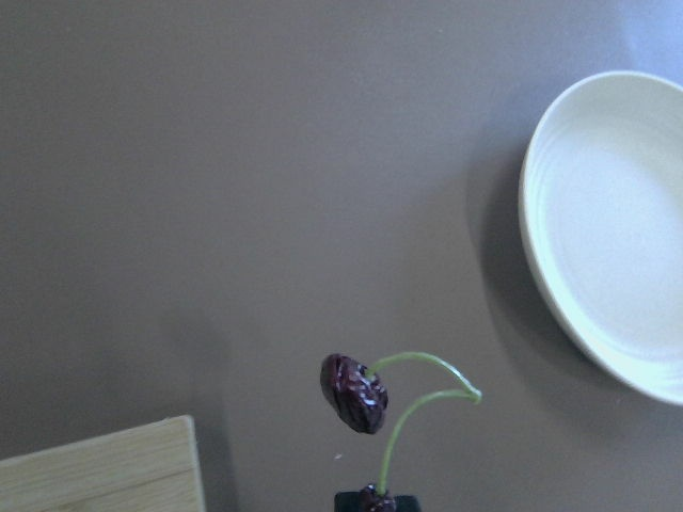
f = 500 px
From the camera's point of view, how much farther is the point at 301,172 than the point at 156,286? A rough figure will do. Write numbers in words.
Four centimetres
From the camera's point of view, how much farther is the point at 631,337 than the point at 37,261? A rough figure will do. Write numbers in words.
Eight centimetres
Please compare the point at 5,346 and the point at 613,42 and say which is nearer to the camera.
The point at 5,346
What is the distance between the camera and the point at 282,346? A rough figure will do. Write numbers in words.
Twenty-four centimetres
dist the point at 301,172 to the point at 613,42? A rough figure will do. Write numbers in words.
Twenty-six centimetres
